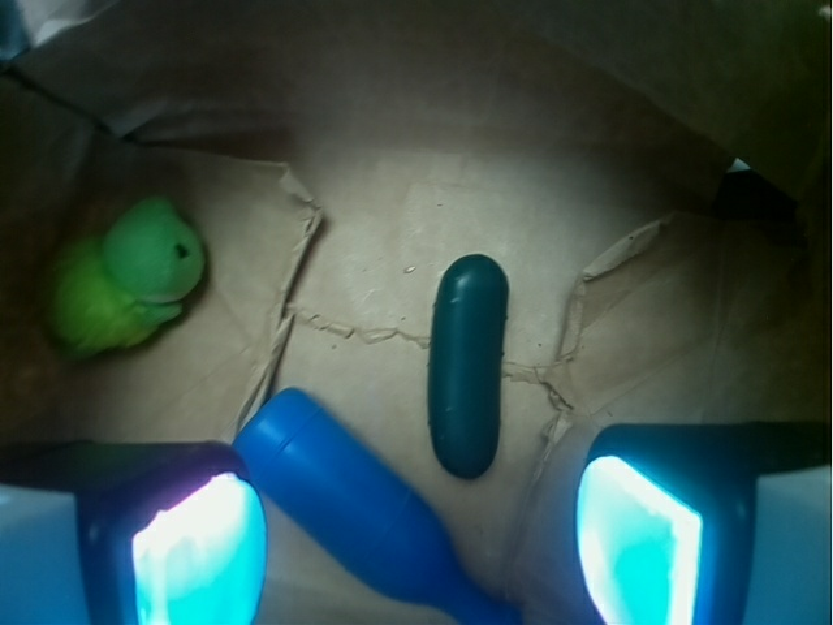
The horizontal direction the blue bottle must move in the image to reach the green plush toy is left.
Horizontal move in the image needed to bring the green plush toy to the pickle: right.
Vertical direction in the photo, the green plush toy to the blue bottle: down.
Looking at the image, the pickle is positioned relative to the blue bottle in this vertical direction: up.
